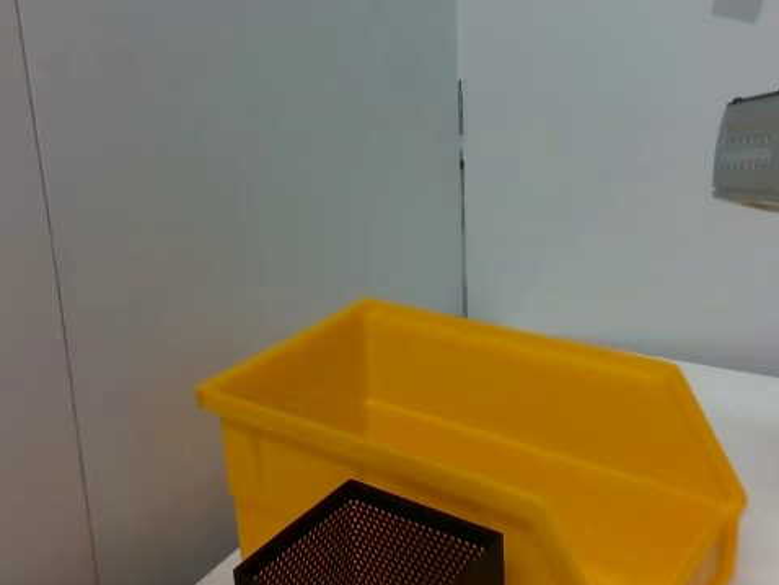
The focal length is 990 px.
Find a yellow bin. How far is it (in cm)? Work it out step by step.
Pixel: (574, 448)
Edge pixels: (214, 412), (744, 500)
Span in the image = √((744 - 214)² + (500 - 412)²) = 537 px
True span ≈ 24.6 cm
Depth = focal length · true span / span in the image = 990 · 24.6 / 537 = 45.4 cm
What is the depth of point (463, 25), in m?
0.783
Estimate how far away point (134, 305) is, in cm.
53.1
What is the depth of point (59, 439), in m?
0.500
